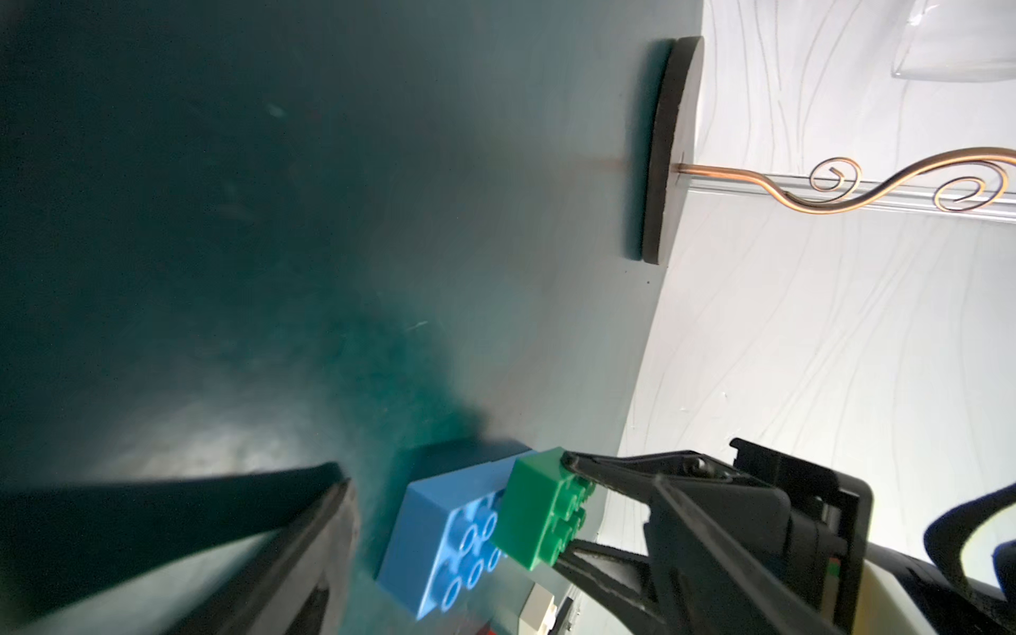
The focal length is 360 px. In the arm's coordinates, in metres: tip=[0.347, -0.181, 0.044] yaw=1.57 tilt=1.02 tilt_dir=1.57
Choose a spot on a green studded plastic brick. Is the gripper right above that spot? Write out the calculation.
Green studded plastic brick: pixel (541, 517)
Going straight down, the gripper lands at: (409, 454)
Error right in the image ~ 0.027 m
Error up in the image ~ -0.037 m
Image right, in the arm's axes = (cos(yaw), sin(yaw)) = (cos(1.57), sin(1.57)) = (0.001, 1.000)
Image up, in the arm's axes = (-sin(yaw), cos(yaw)) = (-1.000, 0.001)
Move = error right * image right + error up * image up = 0.027 * (0.001, 1.000) + (-0.037) * (-1.000, 0.001) = (0.037, 0.027) m
New position = tip + move = (0.347, -0.181) + (0.037, 0.027) = (0.384, -0.154) m
Distance to move = sqrt(0.037**2 + 0.027**2) = 0.046 m
Lined up (within 0.02 m)? 0.046 >= 0.02, so no
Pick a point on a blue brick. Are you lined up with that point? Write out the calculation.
Blue brick: pixel (439, 556)
Going straight down, the gripper lands at: (409, 454)
Error right in the image ~ -0.007 m (measured in the arm's xy plane; from this camera angle, the point appears right of the landing spot)
Error up in the image ~ -0.027 m
Image right, in the arm's axes = (cos(yaw), sin(yaw)) = (cos(1.57), sin(1.57)) = (0.001, 1.000)
Image up, in the arm's axes = (-sin(yaw), cos(yaw)) = (-1.000, 0.001)
Move = error right * image right + error up * image up = -0.007 * (0.001, 1.000) + (-0.027) * (-1.000, 0.001) = (0.027, -0.007) m
New position = tip + move = (0.347, -0.181) + (0.027, -0.007) = (0.374, -0.188) m
Distance to move = sqrt(0.027**2 + (-0.007)**2) = 0.028 m
Lined up (within 0.02 m)? 0.028 >= 0.02, so no
